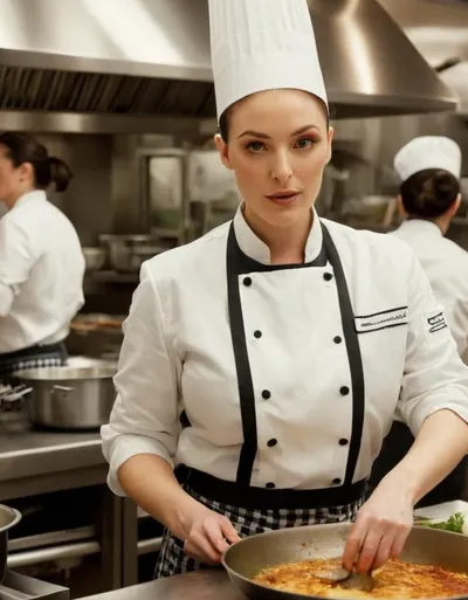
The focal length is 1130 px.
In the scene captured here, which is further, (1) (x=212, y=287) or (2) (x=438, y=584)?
(1) (x=212, y=287)

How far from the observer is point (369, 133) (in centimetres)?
551

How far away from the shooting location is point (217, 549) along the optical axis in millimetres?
1665

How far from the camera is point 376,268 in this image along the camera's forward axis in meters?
1.96

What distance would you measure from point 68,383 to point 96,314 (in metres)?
1.85

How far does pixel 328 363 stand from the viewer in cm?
187

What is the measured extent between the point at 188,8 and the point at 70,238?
931mm

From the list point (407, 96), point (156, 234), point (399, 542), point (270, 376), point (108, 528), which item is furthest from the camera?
point (156, 234)

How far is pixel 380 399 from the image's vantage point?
6.26 ft

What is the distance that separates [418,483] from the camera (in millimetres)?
1670

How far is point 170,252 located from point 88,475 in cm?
151

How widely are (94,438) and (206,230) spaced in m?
2.09

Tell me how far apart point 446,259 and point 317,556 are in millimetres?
2447

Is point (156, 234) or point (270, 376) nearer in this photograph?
point (270, 376)

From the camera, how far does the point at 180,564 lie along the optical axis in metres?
1.96

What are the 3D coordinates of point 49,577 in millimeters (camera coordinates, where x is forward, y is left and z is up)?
(3353, 545, -821)

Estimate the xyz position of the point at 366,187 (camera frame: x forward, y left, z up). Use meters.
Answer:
(5.51, -0.65, 0.55)

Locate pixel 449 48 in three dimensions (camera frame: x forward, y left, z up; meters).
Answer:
(5.53, -1.06, 1.23)

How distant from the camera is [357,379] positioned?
74.0 inches

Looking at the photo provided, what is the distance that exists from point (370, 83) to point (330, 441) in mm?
2504

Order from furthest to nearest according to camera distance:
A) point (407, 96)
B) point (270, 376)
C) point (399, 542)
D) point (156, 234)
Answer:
point (156, 234), point (407, 96), point (270, 376), point (399, 542)

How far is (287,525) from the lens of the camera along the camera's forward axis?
191cm

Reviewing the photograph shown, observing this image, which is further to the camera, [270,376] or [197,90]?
[197,90]
